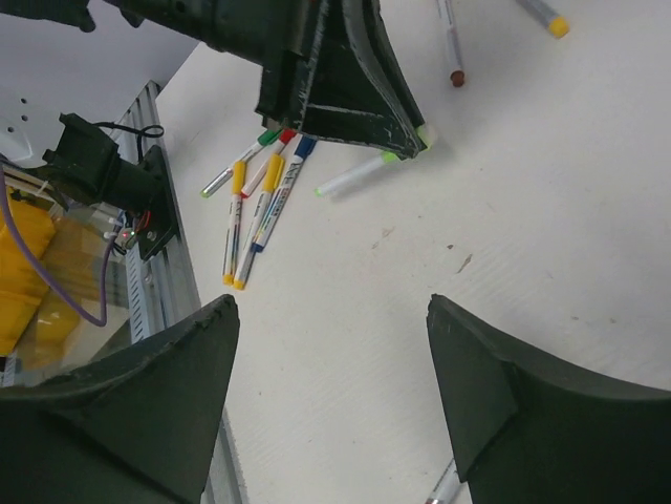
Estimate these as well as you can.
- Must the jaws be moved left so they line up with the pen near (220, 177)? Answer yes or no.
- Yes.
- Going 0.2 m along the direction the fingers point: short of the pen near (220, 177) still? Answer yes or no.
- Yes.
